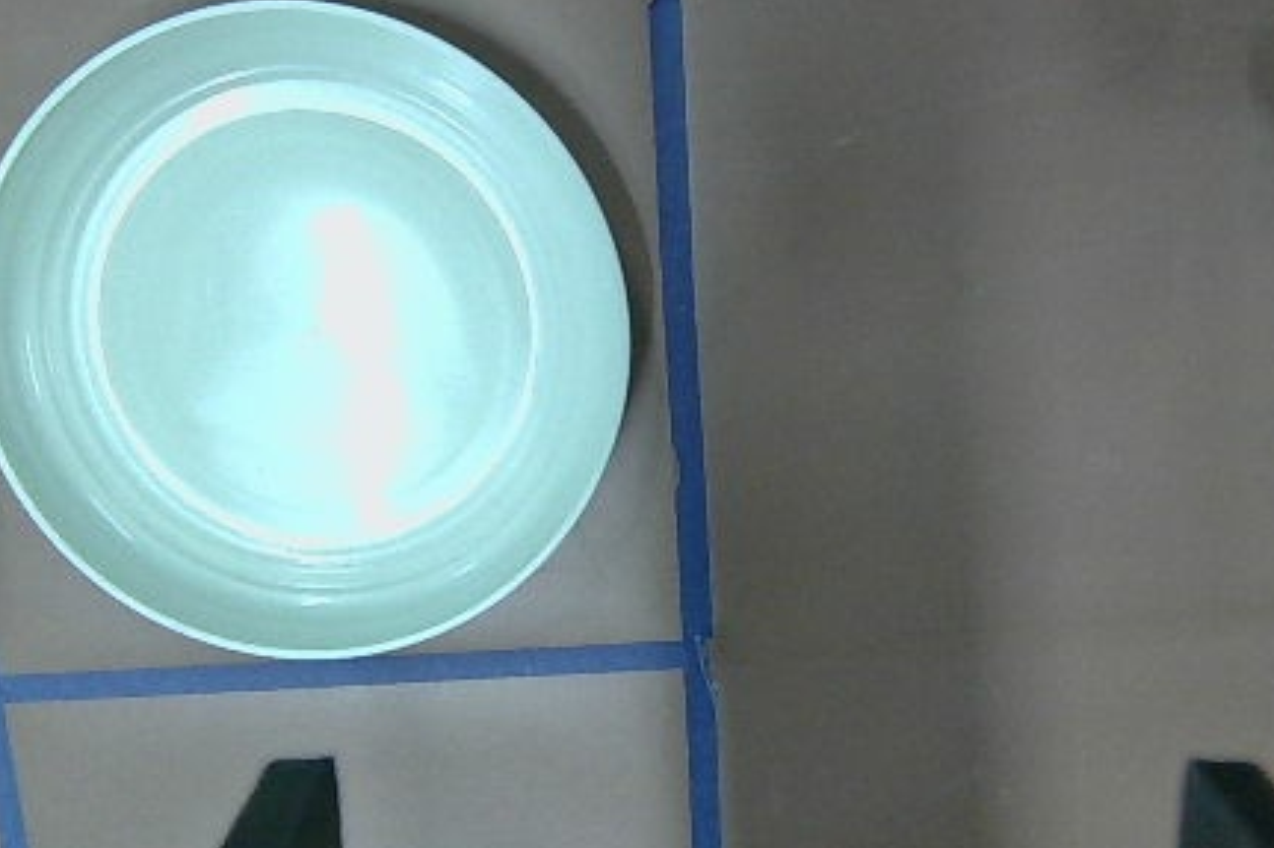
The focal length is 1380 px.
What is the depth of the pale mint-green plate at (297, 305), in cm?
41.8
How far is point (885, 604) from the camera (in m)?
0.449
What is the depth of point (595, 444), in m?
0.419
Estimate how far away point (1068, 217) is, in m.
0.421
